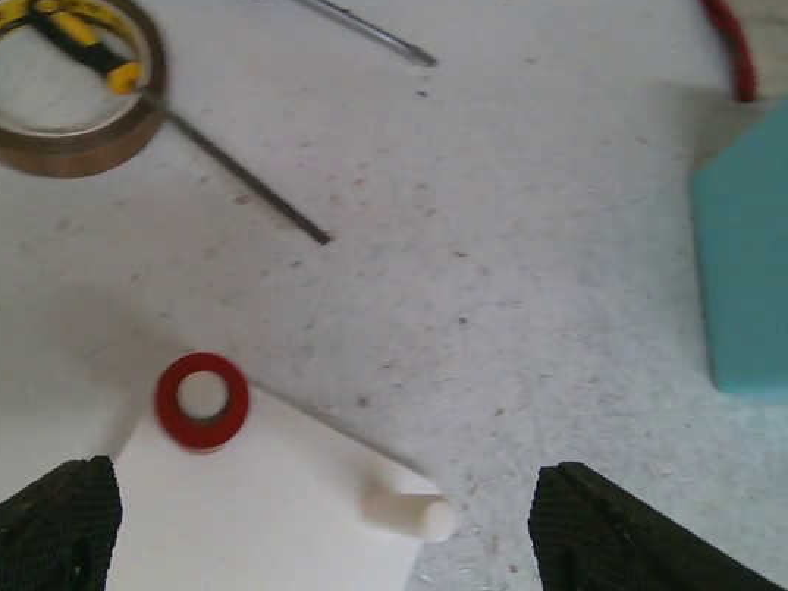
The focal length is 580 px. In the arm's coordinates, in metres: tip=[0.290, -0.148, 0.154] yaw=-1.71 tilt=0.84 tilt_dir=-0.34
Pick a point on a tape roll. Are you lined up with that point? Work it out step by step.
Tape roll: at (198, 434)
Where the gripper would land if lowered straight down: (260, 506)
Error right in the picture ≈ -0.025 m
Error up in the picture ≈ 0.019 m
Picture right, in the arm's axes = (cos(yaw), sin(yaw)) = (cos(-1.71), sin(-1.71)) = (-0.139, -0.990)
Picture up, in the arm's axes = (-sin(yaw), cos(yaw)) = (0.990, -0.139)
Move = error right · picture right + error up · picture up = -0.025 · (-0.139, -0.990) + 0.019 · (0.990, -0.139) = (0.022, 0.022) m
Target = tip + move = (0.290, -0.148) + (0.022, 0.022) = (0.312, -0.126) m
Distance to move = √(0.022² + 0.022²) = 0.031 m
Lined up (within 0.02 m)? 0.031 ≥ 0.02, so no
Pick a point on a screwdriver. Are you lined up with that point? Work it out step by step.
Screwdriver: at (62, 27)
Where the gripper would land if lowered straight down: (260, 506)
Error right in the picture ≈ -0.100 m
Error up in the picture ≈ 0.203 m
Picture right, in the arm's axes = (cos(yaw), sin(yaw)) = (cos(-1.71), sin(-1.71)) = (-0.139, -0.990)
Picture up, in the arm's axes = (-sin(yaw), cos(yaw)) = (0.990, -0.139)
Move = error right · picture right + error up · picture up = -0.100 · (-0.139, -0.990) + 0.203 · (0.990, -0.139) = (0.215, 0.071) m
Target = tip + move = (0.290, -0.148) + (0.215, 0.071) = (0.505, -0.077) m
Distance to move = √(0.215² + 0.071²) = 0.226 m
Lined up (within 0.02 m)? 0.226 ≥ 0.02, so no
